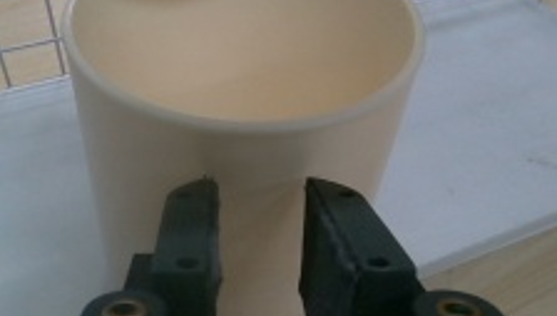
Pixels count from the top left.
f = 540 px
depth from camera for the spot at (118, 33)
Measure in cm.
The range from the camera to the spot at (118, 33) is 16.7 cm.
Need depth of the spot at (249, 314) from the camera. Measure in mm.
From the lens, the spot at (249, 314) is about 165 mm away.
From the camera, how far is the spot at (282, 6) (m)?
The estimated depth of the spot at (282, 6) from the camera is 0.186 m.
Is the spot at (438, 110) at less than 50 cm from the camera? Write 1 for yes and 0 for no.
1
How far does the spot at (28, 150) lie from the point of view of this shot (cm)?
The spot at (28, 150) has a depth from the camera of 21.2 cm.
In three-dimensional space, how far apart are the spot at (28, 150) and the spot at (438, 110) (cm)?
The direct distance between the spot at (28, 150) and the spot at (438, 110) works out to 18.0 cm.
